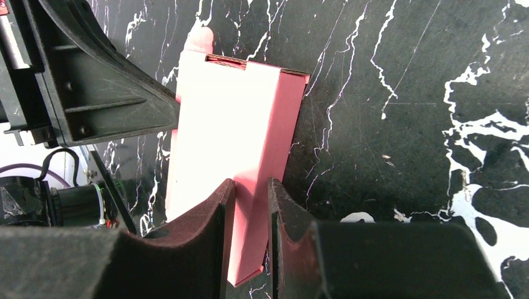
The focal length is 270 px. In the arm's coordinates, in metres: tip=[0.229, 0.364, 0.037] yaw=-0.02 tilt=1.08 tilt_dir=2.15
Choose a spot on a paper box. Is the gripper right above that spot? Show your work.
Paper box: pixel (241, 94)
Where the gripper would land: (250, 184)
Gap right in the picture ~ 0.003 m
Gap up in the picture ~ 0.047 m
Picture right, in the arm's axes = (cos(yaw), sin(yaw)) = (cos(-0.02), sin(-0.02)) = (1.000, -0.020)
Picture up, in the arm's axes = (-sin(yaw), cos(yaw)) = (0.020, 1.000)
Move = gap right * picture right + gap up * picture up = 0.003 * (1.000, -0.020) + 0.047 * (0.020, 1.000) = (0.004, 0.047) m
Goal = tip + move = (0.229, 0.364) + (0.004, 0.047) = (0.233, 0.411) m
Length of the move = sqrt(0.004**2 + 0.047**2) = 0.047 m
Lined up (within 0.02 m)? 0.047 >= 0.02, so no
